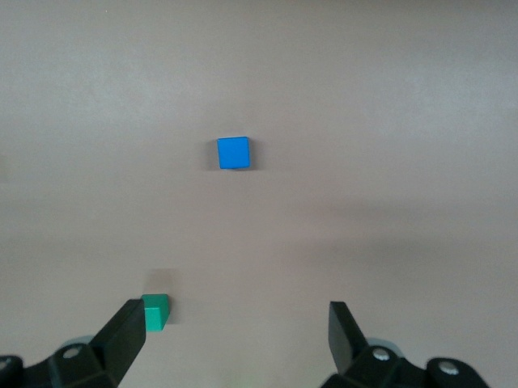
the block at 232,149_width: 1.9 inches
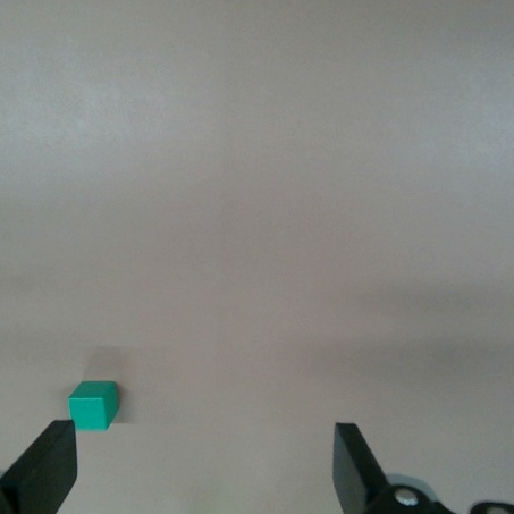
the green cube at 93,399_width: 2.5 inches
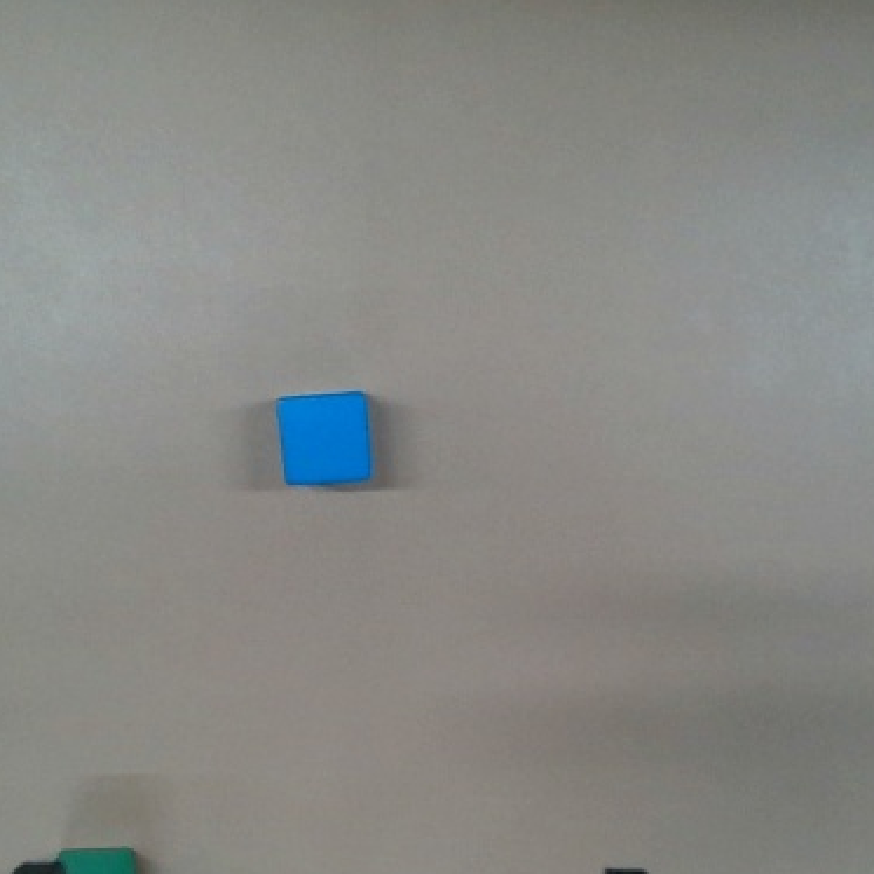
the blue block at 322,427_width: 1.9 inches
